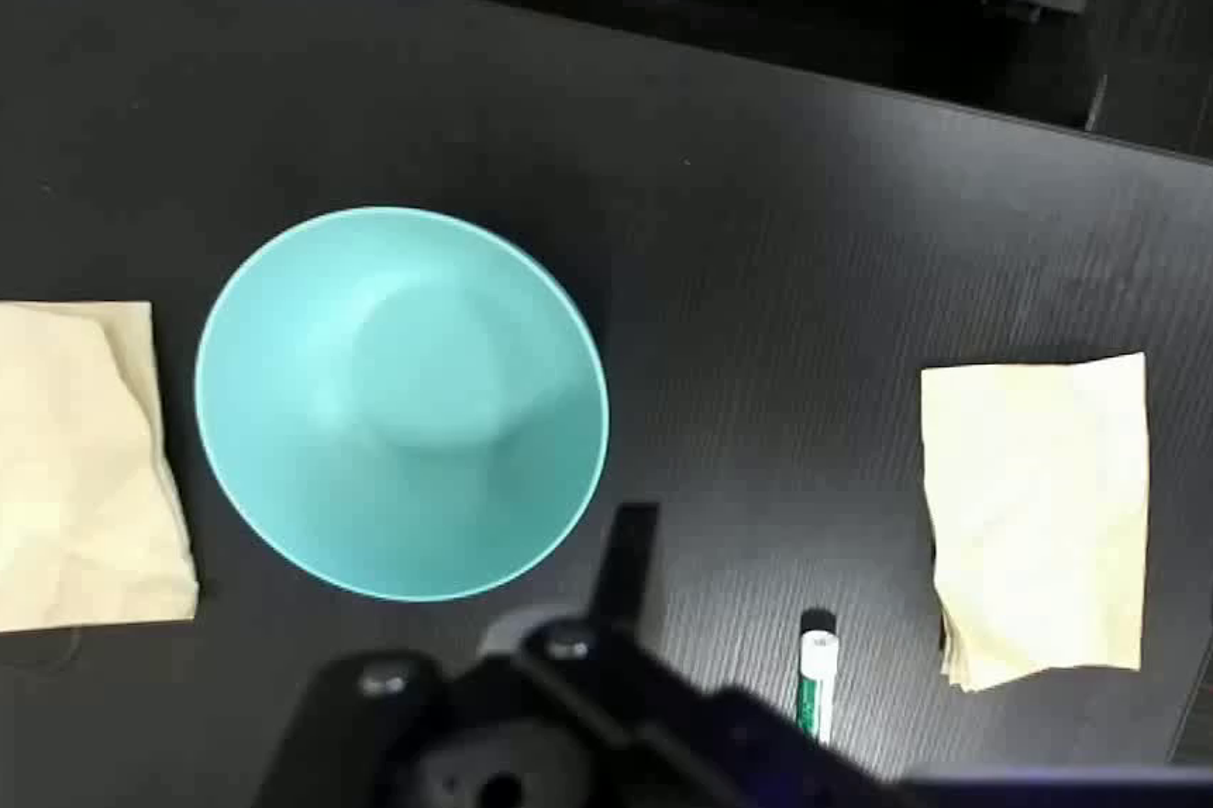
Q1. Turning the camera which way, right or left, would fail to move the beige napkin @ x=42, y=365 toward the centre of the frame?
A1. right

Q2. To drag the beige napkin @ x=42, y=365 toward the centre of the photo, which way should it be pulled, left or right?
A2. right

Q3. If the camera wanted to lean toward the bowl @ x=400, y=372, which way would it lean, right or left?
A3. left

